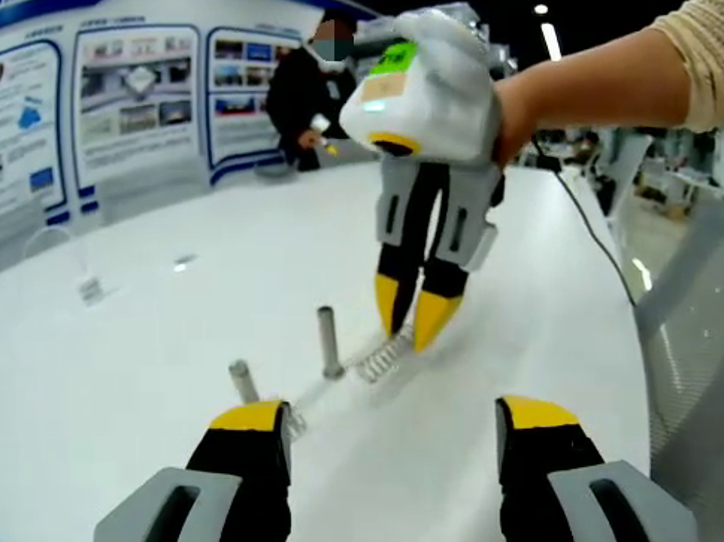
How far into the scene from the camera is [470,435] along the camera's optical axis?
6.81 inches

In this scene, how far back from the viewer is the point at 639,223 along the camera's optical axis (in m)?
2.863

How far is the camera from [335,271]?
40.5 cm

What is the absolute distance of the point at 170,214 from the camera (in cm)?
78.8

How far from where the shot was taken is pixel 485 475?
144 mm

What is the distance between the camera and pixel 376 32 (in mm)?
2195

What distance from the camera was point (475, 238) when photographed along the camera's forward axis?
0.568 feet

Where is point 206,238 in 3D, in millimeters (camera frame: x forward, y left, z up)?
(558, 301, 59)

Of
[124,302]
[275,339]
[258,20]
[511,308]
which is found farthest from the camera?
[258,20]

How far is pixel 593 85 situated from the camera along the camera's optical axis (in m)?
0.145

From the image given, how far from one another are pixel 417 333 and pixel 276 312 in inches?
6.57

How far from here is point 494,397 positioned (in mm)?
198

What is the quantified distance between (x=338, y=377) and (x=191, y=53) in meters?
2.398

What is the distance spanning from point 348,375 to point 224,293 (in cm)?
20.4

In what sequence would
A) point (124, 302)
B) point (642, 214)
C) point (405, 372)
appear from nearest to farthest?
point (405, 372) → point (124, 302) → point (642, 214)

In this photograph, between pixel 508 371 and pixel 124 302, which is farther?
pixel 124 302

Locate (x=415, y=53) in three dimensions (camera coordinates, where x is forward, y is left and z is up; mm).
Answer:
(122, -23, 102)

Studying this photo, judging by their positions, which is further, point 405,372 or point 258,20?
point 258,20

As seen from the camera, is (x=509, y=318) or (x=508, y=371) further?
(x=509, y=318)

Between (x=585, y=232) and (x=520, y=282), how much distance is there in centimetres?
31.1

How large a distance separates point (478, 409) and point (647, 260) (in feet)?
10.064

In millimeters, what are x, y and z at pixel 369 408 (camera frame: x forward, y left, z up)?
(202, -4, -94)

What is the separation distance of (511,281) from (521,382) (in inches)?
6.92
